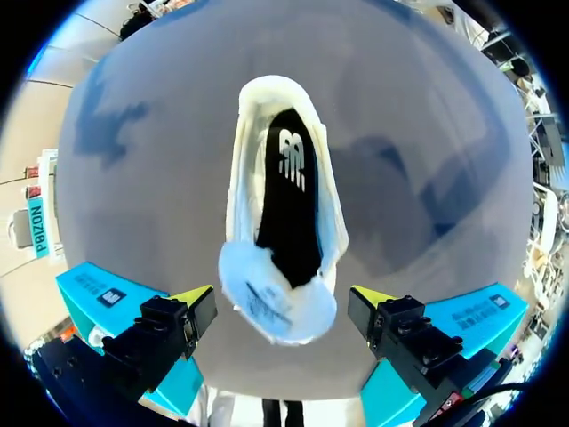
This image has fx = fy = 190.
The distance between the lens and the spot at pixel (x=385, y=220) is 8.6 in.
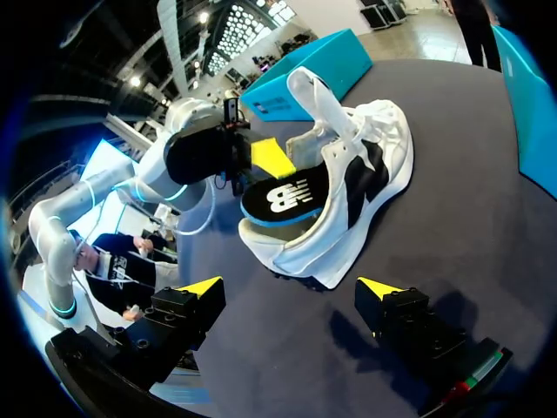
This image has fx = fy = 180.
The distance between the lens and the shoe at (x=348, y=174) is 6.3 in.
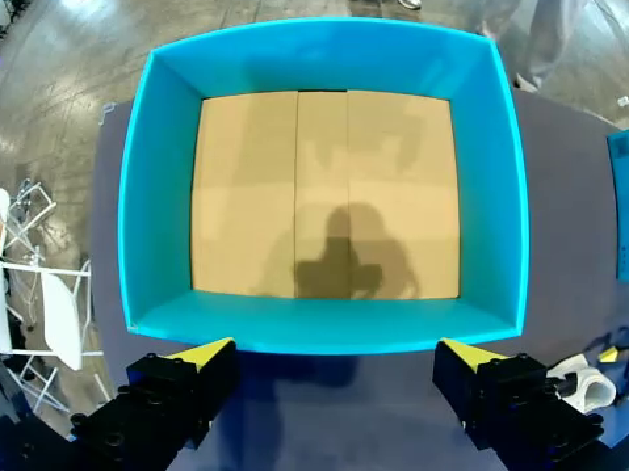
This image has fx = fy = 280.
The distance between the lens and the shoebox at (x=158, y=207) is 10.8 in.
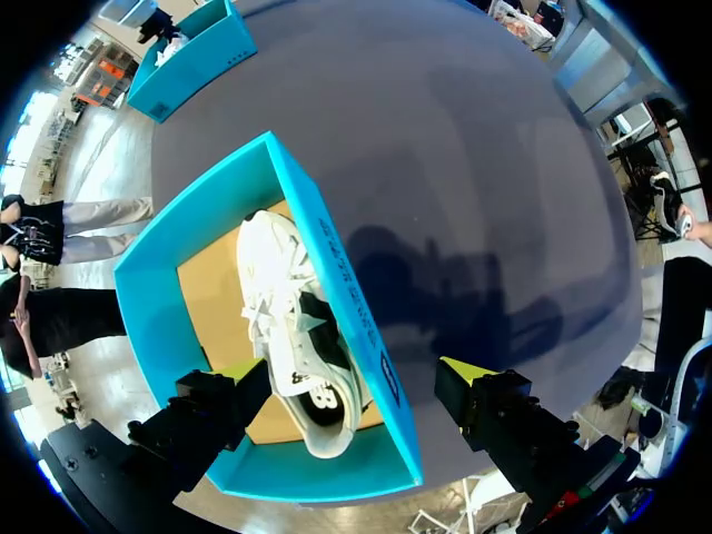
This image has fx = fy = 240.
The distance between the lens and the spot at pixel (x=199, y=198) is 7.8 in.
